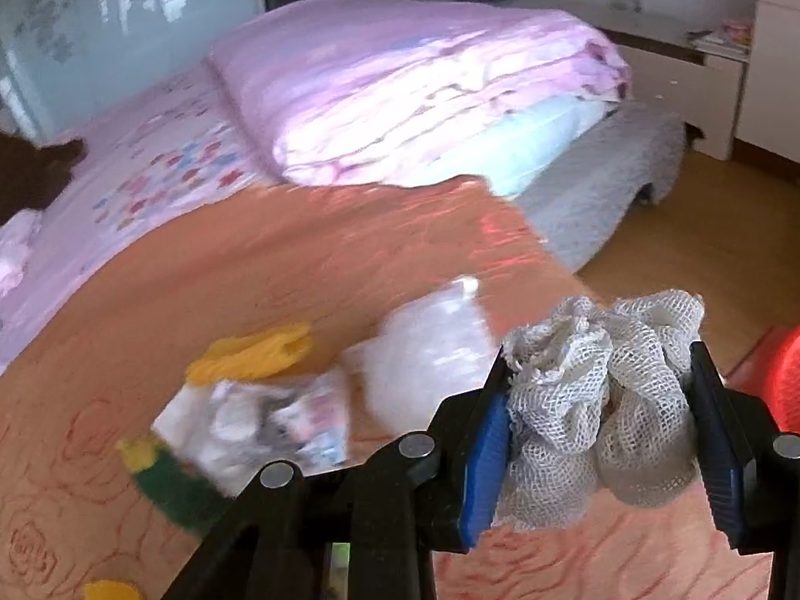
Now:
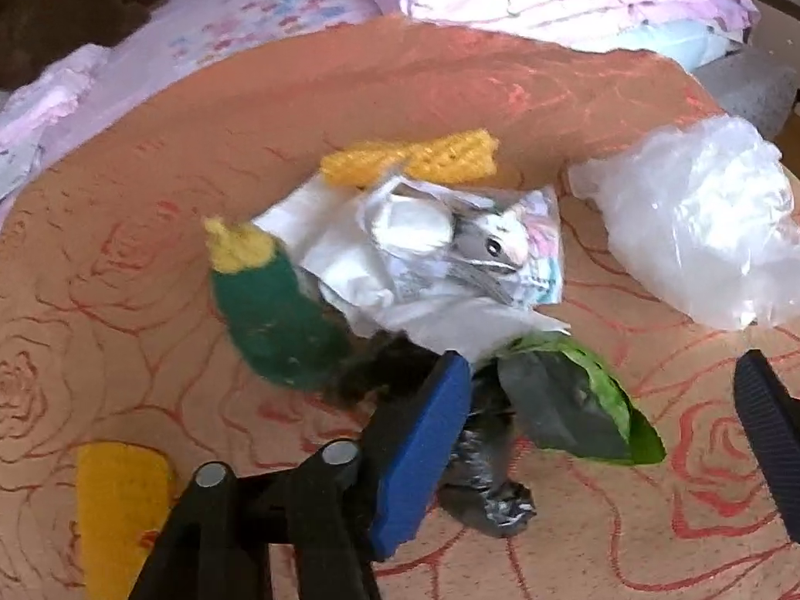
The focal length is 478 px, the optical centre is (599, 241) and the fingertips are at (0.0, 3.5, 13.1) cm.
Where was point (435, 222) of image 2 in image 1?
[249, 418]
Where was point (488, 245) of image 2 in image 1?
[278, 433]
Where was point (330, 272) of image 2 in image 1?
[203, 455]
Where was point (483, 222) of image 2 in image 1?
[277, 414]
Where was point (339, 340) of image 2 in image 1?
[215, 501]
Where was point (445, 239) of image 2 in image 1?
[254, 431]
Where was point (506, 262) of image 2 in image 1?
[293, 443]
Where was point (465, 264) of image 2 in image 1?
[270, 446]
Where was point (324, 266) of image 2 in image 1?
[199, 452]
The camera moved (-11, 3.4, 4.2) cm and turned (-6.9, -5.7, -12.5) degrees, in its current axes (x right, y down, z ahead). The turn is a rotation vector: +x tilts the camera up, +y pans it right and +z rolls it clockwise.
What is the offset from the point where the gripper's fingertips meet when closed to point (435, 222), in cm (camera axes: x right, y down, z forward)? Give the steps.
In image 1: (249, 418)
Lens distortion: too large to triangulate
Depth: about 16.0 cm
Right of the camera: about -5.7 cm
Down from the camera: about -0.7 cm
Offset = (right, down, depth) - fingertips = (-5.7, -0.7, 16.0) - (0.0, 3.5, 13.1) = (-5.7, -4.2, 2.9) cm
If I closed now, would that point be between the fingertips? no
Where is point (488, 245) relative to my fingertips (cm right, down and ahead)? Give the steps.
In image 1: (278, 433)
Lens distortion: too large to triangulate
Depth: about 16.2 cm
Right of the camera = (x - centre x) * depth / focal length = (488 - 599) * 16.2 / 478 = -3.8 cm
Down from the camera = (y - centre y) * depth / focal length = (245 - 241) * 16.2 / 478 = 0.1 cm
Offset = (right, down, depth) - fingertips = (-3.8, 0.1, 16.2) - (0.0, 3.5, 13.1) = (-3.8, -3.4, 3.1) cm
If I closed now, would that point be between the fingertips? no
